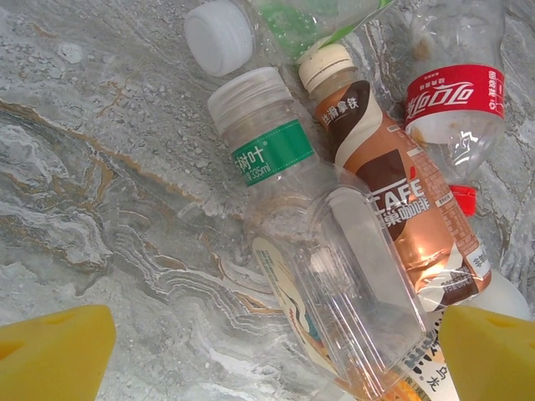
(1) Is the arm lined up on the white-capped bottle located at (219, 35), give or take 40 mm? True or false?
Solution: False.
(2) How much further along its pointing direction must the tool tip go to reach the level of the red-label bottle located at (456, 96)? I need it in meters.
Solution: About 0.146 m.
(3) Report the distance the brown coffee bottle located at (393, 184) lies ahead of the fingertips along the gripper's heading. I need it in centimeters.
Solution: About 9.4 cm.
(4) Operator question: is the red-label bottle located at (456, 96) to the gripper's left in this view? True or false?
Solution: False.
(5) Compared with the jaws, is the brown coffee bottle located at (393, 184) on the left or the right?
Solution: Right.
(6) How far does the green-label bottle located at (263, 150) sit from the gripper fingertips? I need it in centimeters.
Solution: About 8.1 cm.
